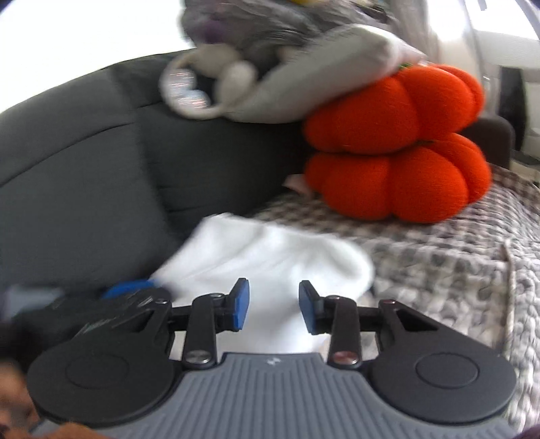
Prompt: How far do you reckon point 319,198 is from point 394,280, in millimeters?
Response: 265 mm

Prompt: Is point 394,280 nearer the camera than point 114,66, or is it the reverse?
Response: Point 394,280

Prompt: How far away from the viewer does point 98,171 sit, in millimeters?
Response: 328 mm

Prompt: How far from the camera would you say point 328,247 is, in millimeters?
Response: 218 mm

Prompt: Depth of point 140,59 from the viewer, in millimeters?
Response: 441 mm

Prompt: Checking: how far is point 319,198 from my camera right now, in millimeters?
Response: 487 mm

